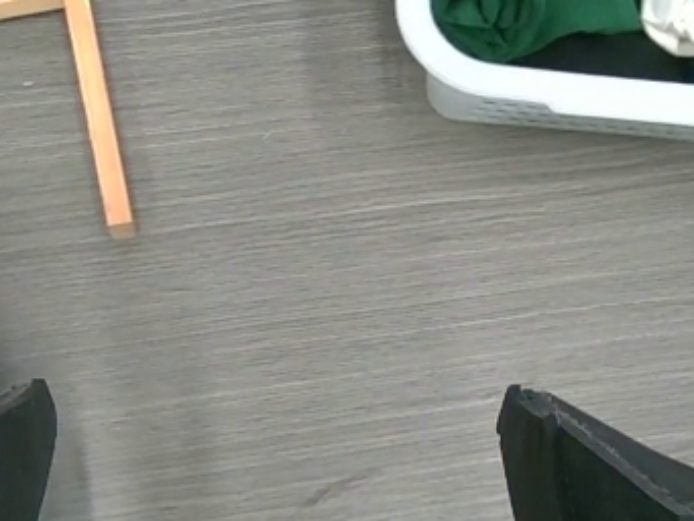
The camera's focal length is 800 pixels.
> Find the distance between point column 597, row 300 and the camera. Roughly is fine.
Approx. 414 mm
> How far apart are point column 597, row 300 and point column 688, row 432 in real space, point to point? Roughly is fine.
Approx. 79 mm
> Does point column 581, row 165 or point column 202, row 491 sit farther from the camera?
Point column 581, row 165
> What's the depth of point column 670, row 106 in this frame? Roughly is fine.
Approx. 332 mm
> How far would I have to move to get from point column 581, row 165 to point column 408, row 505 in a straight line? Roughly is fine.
Approx. 200 mm
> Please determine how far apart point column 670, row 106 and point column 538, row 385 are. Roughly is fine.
Approx. 143 mm
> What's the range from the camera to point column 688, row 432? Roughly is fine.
Approx. 401 mm
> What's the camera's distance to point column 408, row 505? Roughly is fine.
Approx. 371 mm
